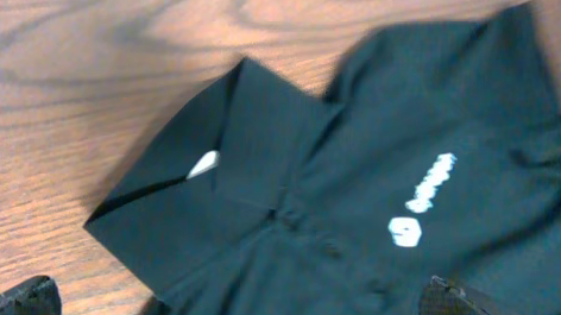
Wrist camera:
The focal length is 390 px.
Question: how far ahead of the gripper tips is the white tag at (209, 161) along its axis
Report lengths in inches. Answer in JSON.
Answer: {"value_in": 7.7}

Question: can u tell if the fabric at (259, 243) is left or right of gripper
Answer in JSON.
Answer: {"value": "right"}

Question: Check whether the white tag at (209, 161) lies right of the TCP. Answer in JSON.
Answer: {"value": false}

